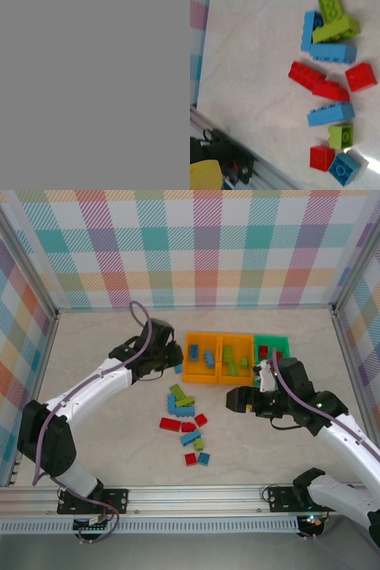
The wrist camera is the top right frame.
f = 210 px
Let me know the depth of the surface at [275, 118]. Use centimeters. 42.6 cm
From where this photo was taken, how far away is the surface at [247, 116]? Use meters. 0.500 m
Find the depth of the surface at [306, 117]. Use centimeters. 36.5 cm
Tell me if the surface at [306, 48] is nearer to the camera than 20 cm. No
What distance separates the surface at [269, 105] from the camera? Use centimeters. 44.0 cm
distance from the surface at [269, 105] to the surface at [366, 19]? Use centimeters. 24.9 cm
